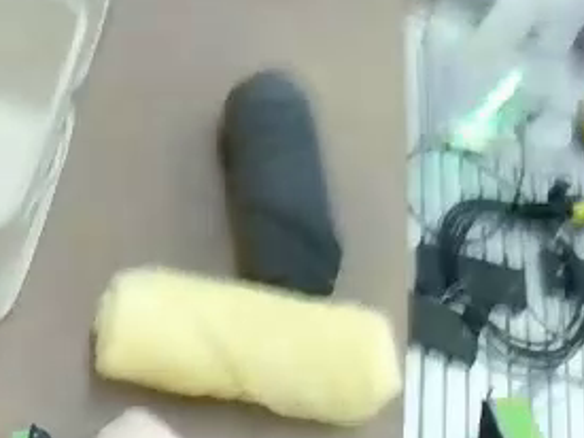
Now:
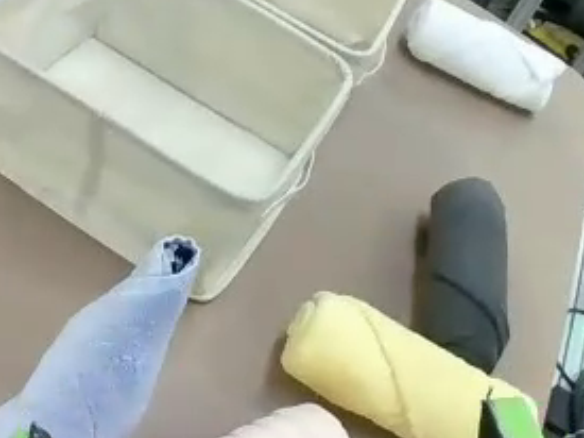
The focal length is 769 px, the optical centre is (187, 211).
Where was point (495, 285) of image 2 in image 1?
[316, 200]
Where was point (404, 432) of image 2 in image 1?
[246, 398]
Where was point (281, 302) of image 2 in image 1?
[83, 286]
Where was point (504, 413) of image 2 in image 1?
on the gripper
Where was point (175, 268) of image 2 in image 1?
out of view
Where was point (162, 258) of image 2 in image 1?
out of view
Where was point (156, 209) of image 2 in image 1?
out of view
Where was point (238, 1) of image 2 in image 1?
out of view
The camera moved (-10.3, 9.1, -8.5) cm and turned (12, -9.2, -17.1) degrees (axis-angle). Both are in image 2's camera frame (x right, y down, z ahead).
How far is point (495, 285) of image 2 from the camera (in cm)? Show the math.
Match in image 1: (316, 200)
Lens distortion: too large to triangulate
Estimated depth ~ 66.7 cm
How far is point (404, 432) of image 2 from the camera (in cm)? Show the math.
Match in image 1: (246, 398)
Lens distortion: too large to triangulate
Estimated depth ~ 58.8 cm
